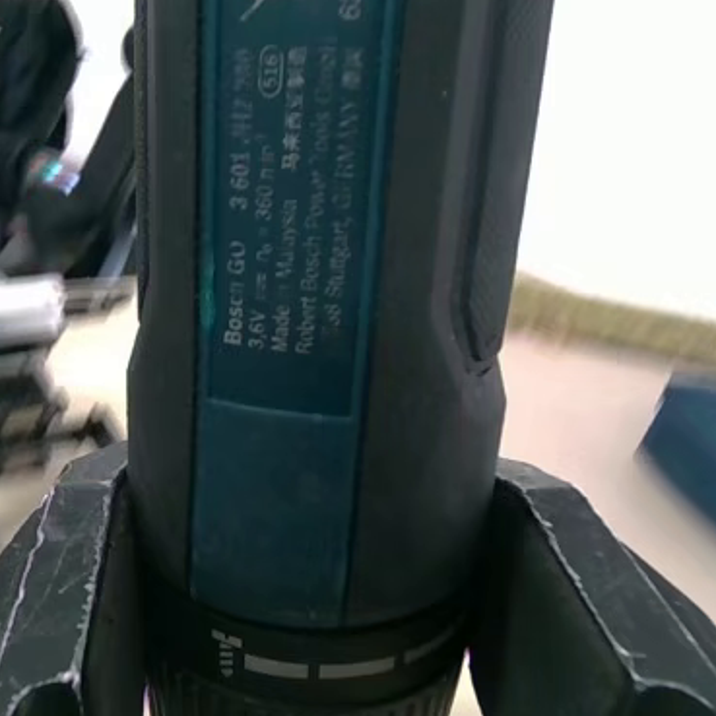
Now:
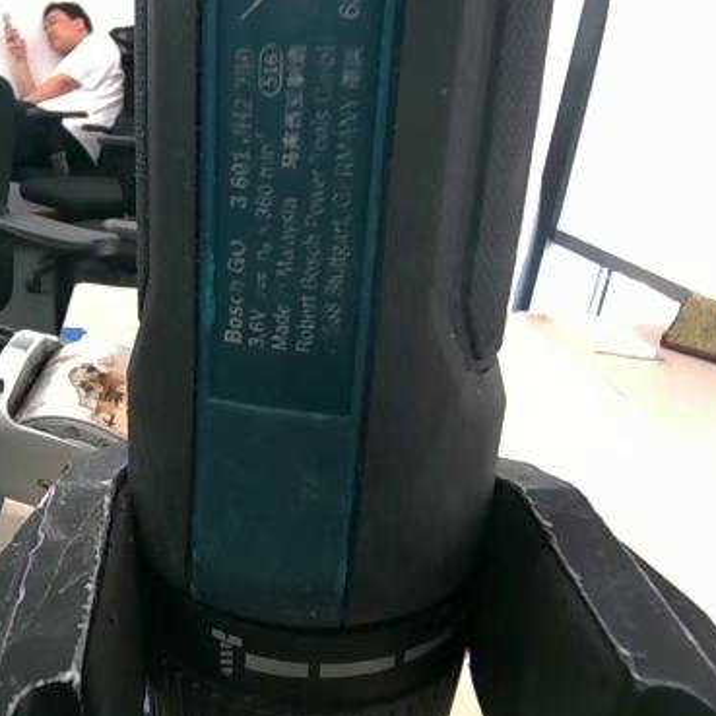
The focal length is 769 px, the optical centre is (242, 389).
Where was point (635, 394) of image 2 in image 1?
hidden
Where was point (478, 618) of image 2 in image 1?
on the gripper
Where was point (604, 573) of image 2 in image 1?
on the gripper
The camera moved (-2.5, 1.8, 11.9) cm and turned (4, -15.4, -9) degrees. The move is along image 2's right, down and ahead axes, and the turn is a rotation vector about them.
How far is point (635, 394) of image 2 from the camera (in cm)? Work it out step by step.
In image 1: hidden, so can't triangulate
Estimated depth ≈ 52.4 cm
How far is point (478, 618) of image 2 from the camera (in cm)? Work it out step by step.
In image 1: it moves with the camera, so can't triangulate
Estimated depth ≈ 8.1 cm
